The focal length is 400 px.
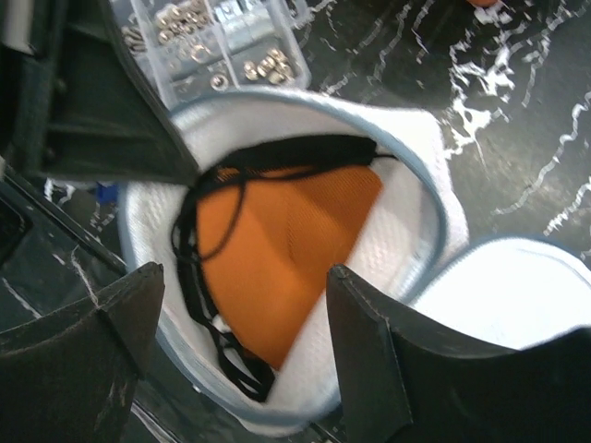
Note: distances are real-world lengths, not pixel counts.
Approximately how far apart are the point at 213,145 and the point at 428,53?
0.197m

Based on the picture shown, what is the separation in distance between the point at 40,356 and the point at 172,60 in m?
0.302

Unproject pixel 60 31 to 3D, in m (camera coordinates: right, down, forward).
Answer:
(-0.084, -0.068, 0.136)

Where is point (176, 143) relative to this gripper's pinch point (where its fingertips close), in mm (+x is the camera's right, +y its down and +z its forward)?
(-37, -57, 42)

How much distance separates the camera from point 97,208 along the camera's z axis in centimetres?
30.8

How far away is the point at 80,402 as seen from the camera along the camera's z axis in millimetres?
77

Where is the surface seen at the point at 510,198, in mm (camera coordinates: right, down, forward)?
(148, -16, 289)

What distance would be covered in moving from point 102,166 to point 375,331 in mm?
149

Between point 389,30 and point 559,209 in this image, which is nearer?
point 559,209

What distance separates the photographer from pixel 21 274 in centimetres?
30.5

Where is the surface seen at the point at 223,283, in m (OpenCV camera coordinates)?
(-0.041, 0.036, 0.226)

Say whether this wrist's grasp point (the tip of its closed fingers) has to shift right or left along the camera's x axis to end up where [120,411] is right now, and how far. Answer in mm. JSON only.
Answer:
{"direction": "left", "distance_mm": 25}

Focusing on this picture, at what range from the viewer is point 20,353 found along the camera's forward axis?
0.200 feet

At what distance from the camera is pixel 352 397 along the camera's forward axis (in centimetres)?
11.0

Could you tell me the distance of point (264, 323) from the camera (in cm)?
22.8

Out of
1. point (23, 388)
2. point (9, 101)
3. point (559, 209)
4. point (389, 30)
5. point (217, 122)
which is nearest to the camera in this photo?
point (23, 388)

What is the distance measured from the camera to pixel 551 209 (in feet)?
0.938

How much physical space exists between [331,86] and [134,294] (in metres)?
0.247

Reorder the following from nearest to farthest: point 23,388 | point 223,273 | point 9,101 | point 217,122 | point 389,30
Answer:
point 23,388 < point 9,101 < point 217,122 < point 223,273 < point 389,30

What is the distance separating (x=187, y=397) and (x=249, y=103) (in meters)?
0.212

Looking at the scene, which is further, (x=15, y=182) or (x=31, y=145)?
(x=15, y=182)

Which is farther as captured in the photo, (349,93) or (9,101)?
(349,93)

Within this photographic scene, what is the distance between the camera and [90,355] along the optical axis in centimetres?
8.2

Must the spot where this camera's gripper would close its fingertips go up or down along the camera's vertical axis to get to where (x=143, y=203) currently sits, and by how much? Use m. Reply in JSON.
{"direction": "up", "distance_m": 0.029}

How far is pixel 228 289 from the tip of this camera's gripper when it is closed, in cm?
8.3

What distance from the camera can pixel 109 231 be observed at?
0.304m

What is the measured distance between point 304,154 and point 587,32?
0.825 feet
